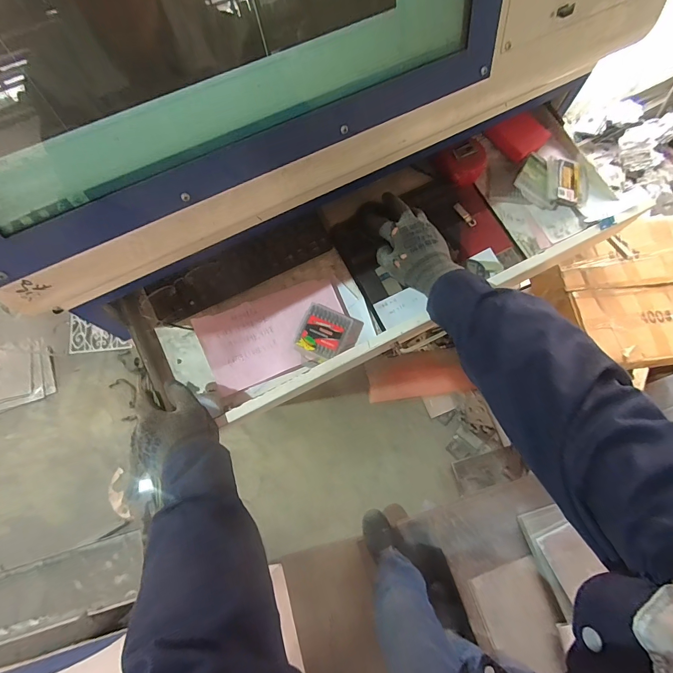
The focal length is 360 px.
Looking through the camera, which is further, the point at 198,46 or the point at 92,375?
the point at 92,375

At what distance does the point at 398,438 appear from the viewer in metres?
1.520

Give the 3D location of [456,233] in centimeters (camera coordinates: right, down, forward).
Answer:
(19.7, -16.9, 59.7)

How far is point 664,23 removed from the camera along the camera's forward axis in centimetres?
167.8

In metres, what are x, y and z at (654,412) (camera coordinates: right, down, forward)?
(0.288, 0.069, 0.330)

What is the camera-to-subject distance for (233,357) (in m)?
0.529

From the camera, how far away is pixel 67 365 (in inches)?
65.49

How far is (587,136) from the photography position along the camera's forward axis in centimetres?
194.8

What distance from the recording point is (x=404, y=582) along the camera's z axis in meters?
0.906

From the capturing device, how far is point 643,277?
119.6 centimetres

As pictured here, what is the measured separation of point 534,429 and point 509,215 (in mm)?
393

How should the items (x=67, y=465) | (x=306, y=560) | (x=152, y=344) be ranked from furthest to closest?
(x=67, y=465)
(x=306, y=560)
(x=152, y=344)

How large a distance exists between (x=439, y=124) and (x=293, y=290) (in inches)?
11.33

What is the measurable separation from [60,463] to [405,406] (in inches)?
57.57

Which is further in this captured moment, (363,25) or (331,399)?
(331,399)

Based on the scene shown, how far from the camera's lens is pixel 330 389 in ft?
5.081

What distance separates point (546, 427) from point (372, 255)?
1.122ft

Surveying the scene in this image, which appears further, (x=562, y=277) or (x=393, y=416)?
(x=393, y=416)

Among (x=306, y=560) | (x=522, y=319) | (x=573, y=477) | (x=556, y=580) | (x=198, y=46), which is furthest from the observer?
(x=306, y=560)

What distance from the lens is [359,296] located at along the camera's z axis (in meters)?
0.560

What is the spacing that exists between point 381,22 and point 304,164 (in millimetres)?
139

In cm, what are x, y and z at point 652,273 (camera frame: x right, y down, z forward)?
(103.8, -20.7, 119.3)

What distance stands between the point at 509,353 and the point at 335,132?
0.981 feet
